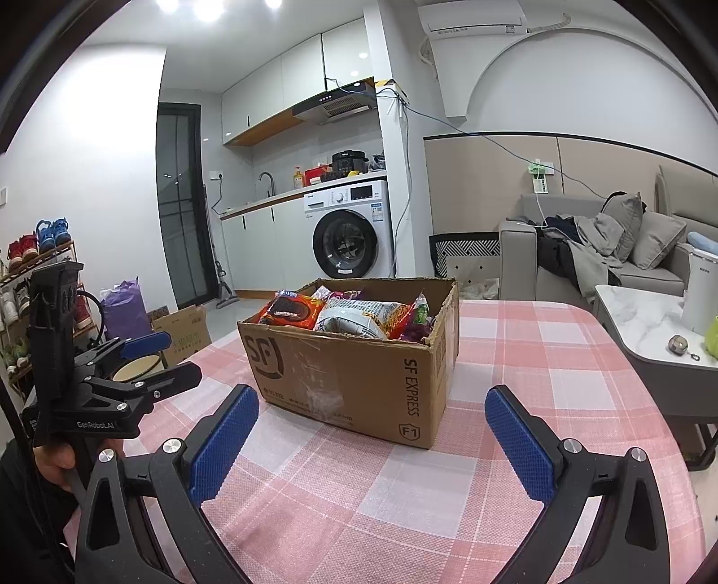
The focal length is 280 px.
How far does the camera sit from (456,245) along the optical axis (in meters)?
2.272

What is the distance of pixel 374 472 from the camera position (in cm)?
21.2

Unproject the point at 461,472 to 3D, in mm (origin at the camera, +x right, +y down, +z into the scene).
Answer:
(76, 138, 197)

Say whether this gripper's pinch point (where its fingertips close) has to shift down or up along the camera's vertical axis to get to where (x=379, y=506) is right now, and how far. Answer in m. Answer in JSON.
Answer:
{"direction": "down", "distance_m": 0.116}

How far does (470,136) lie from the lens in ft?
5.996

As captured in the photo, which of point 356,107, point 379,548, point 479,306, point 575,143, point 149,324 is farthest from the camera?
point 356,107

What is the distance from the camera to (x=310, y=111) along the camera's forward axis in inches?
72.74

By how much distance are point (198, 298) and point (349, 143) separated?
7.299 ft

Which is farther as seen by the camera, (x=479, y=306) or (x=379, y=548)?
(x=479, y=306)

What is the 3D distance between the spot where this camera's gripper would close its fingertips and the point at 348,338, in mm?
90

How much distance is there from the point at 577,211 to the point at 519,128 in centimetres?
80.4

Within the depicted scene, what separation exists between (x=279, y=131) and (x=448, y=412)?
10.066 feet

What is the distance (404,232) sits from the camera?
2.009 metres

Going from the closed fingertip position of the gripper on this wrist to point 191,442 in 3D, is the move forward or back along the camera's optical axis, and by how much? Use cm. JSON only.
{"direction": "back", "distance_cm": 6.6}

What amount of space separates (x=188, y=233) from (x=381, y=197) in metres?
2.051

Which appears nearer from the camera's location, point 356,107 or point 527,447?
point 527,447

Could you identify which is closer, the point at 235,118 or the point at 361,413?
the point at 361,413

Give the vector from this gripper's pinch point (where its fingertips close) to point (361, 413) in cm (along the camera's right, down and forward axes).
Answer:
(-1.1, 5.8, 11.4)

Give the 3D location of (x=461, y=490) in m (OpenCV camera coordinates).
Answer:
(0.072, 0.145, 0.180)

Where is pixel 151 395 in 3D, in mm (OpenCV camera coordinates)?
(-173, 67, 159)

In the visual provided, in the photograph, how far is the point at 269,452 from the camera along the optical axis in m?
0.240

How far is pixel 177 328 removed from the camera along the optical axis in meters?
1.348

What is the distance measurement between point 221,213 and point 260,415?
300.3cm

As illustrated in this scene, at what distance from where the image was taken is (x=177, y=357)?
53.00 inches

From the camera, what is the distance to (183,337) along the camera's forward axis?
54.31 inches

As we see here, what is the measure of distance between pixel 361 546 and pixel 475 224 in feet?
7.692

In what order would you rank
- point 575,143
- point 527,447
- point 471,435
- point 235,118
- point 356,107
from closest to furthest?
1. point 527,447
2. point 471,435
3. point 575,143
4. point 356,107
5. point 235,118
